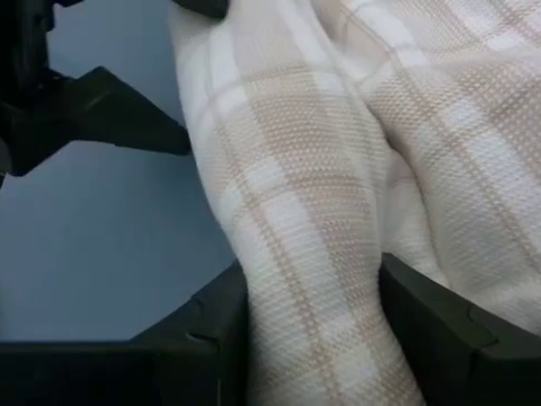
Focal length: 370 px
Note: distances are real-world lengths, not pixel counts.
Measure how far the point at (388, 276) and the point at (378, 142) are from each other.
4.7 centimetres
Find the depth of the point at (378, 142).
11.7 centimetres
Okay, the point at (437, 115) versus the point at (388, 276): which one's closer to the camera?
The point at (388, 276)
